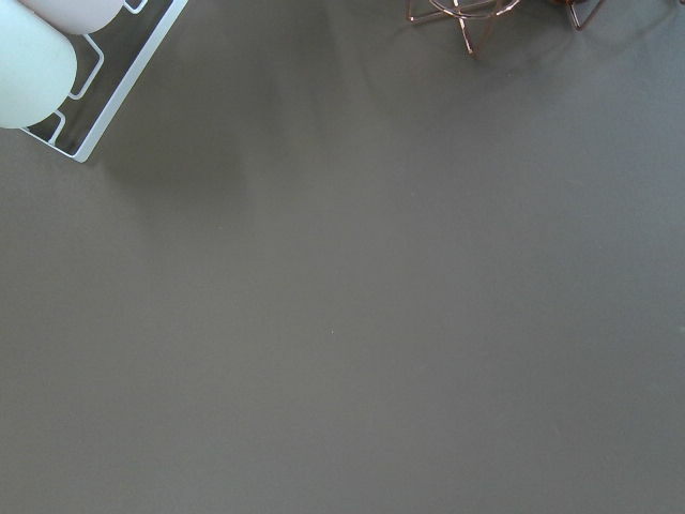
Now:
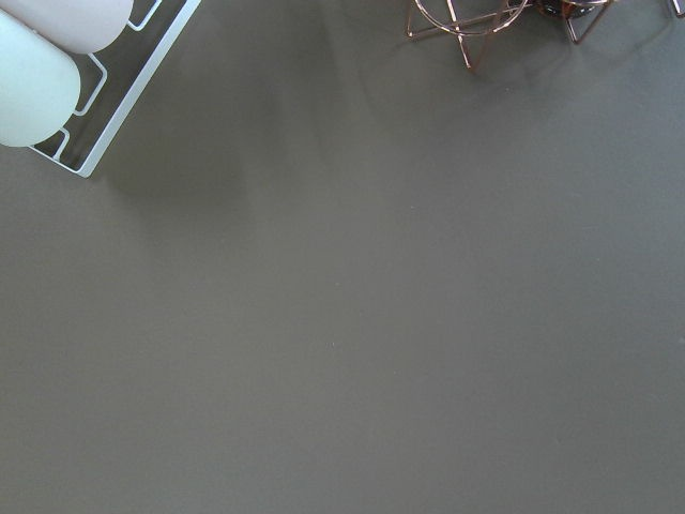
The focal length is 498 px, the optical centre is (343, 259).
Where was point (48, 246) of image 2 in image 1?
[44, 232]
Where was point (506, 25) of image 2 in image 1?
[509, 8]
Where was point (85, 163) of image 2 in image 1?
[81, 147]
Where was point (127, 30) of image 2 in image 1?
[124, 12]
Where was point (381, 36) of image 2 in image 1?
[382, 21]
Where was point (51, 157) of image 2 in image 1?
[46, 141]
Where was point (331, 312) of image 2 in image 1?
[330, 299]
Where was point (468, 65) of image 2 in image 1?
[470, 51]
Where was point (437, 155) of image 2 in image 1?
[438, 142]
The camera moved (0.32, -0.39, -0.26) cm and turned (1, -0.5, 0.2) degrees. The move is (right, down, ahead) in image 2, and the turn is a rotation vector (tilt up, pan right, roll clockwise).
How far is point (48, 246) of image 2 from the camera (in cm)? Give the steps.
Same point in image 1: (44, 232)
Lens distortion: small
Corrected for the turn = (44, 232) rotated by (-1, 0.5, -0.2) degrees = (50, 242)
Disparity in y = 242 - 246 = -4 px, too small to triangulate
Depth ≈ 41.4 cm
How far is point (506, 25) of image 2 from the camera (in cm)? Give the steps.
Same point in image 1: (509, 8)
Lens distortion: small
Corrected for the turn = (509, 8) rotated by (-1, 0.5, -0.2) degrees = (512, 18)
Disparity in y = 18 - 25 = -7 px, too small to triangulate
Depth ≈ 40.8 cm
